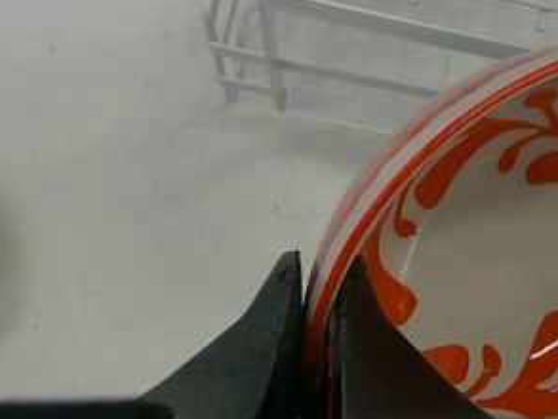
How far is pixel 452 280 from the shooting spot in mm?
169

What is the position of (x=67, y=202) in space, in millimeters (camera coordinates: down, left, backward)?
(-5, 131, -482)

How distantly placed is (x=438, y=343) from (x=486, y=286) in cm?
1.7

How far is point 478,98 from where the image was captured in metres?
0.117

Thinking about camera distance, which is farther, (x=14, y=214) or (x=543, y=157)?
(x=14, y=214)

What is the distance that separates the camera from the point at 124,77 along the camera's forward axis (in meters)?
0.494

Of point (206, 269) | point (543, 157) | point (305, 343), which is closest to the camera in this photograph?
point (305, 343)

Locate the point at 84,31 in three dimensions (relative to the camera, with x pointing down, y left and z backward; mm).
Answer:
(-118, 127, -500)

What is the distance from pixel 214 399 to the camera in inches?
3.29

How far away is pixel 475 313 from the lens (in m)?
0.171

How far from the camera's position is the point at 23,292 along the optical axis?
47.4 cm

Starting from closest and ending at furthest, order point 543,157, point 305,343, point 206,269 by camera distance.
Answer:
point 305,343, point 543,157, point 206,269

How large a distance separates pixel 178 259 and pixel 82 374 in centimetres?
8.8

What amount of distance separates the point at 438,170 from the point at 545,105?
0.026 m

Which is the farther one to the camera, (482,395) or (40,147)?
(40,147)

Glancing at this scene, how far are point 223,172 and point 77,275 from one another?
0.360 ft

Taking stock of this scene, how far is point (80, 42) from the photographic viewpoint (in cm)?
49.9

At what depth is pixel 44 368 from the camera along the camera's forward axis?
1.529 ft

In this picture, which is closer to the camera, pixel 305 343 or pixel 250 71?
pixel 305 343

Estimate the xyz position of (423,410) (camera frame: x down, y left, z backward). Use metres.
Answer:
(0.021, -0.015, -0.077)

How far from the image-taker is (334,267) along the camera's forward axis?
121 millimetres

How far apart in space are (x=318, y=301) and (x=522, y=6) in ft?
1.413

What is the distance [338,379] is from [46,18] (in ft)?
1.534
